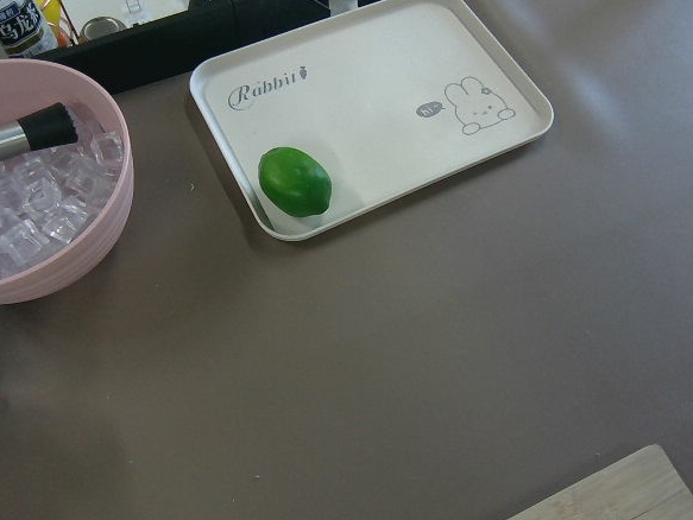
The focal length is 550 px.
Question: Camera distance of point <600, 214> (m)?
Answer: about 0.505 m

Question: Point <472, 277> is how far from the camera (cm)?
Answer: about 47.2 cm

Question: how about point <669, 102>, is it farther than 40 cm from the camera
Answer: yep

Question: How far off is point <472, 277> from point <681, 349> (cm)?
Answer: about 17.4 cm

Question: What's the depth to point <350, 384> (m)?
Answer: about 0.426 m

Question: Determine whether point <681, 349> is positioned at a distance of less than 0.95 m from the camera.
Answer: yep

